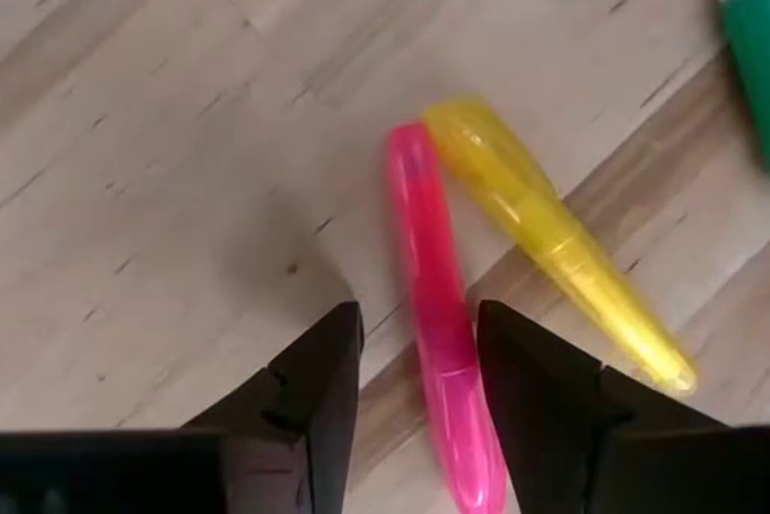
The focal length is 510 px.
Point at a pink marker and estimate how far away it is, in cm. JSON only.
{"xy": [432, 291], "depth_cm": 10.5}
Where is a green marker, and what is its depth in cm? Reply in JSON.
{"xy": [769, 87], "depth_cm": 10.9}
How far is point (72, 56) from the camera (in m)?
0.096
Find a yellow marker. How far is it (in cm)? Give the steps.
Pixel: (551, 258)
Edges: (539, 268), (584, 228)
Apparent size = √((584 - 539)² + (268 - 228)²) = 60 px
Actual size ≈ 1.3 cm
Depth = focal length × actual size / apparent size = 510 × 1.3 / 60 = 11.1 cm
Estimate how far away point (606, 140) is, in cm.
11.2
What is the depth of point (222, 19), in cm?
9.9
